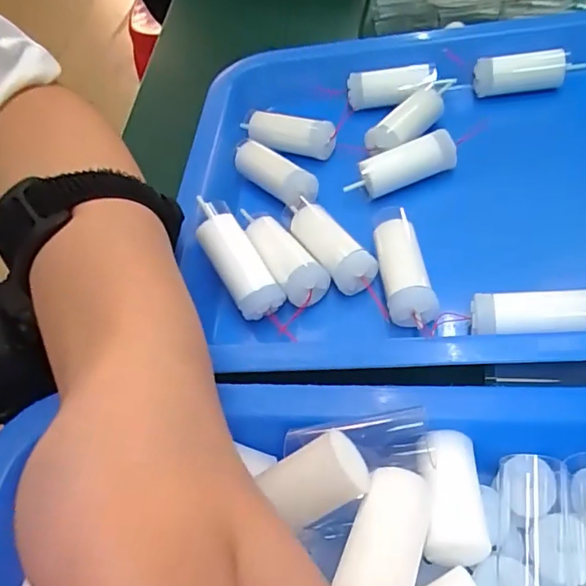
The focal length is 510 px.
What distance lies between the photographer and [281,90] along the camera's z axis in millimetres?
323

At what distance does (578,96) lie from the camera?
292 mm

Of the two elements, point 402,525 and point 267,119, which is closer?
point 402,525

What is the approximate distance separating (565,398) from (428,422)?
5.1 cm

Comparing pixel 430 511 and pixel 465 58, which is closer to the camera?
pixel 430 511

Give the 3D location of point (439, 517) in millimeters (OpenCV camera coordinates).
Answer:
(44, 68, 146)

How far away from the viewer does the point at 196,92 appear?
0.71 metres

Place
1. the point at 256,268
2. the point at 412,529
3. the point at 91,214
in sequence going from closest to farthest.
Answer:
the point at 412,529 → the point at 91,214 → the point at 256,268

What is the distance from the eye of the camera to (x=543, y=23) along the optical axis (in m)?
0.28

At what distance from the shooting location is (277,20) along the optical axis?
20.83 inches

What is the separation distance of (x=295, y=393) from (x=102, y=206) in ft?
0.32

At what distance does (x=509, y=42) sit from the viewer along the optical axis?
0.944 feet

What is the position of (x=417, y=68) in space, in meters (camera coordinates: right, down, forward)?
(0.075, -0.131, 0.298)

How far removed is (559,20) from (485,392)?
0.783 feet

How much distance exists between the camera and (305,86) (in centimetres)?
32.2

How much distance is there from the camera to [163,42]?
68.0 cm

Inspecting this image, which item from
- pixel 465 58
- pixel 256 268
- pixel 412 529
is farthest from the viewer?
pixel 465 58

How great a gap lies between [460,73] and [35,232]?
0.797ft

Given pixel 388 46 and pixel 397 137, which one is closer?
pixel 397 137

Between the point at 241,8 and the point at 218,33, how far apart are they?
0.07m

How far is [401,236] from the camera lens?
23.6 cm

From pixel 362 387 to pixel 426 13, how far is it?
0.31 meters

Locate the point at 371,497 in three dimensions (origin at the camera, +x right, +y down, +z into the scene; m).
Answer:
(0.024, 0.061, 0.146)
